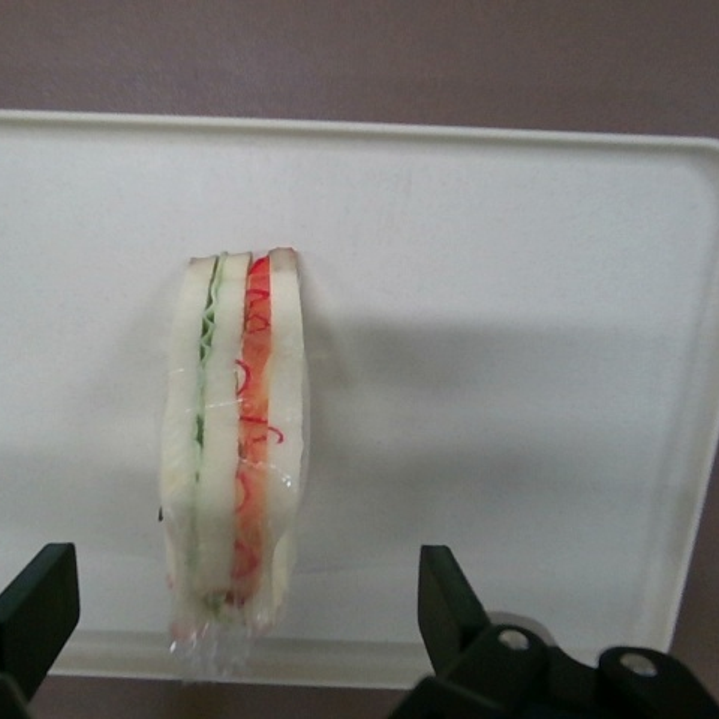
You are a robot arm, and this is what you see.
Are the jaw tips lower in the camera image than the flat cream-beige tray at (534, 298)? yes
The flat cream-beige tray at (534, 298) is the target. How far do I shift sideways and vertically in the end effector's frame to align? 11.7 centimeters to the right; 6.6 centimeters up
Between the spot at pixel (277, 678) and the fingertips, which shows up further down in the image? the spot at pixel (277, 678)
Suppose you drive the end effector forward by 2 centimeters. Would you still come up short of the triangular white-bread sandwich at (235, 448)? yes
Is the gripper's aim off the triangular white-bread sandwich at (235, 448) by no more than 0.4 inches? no
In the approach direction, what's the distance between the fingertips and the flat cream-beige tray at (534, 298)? about 10.2 centimeters
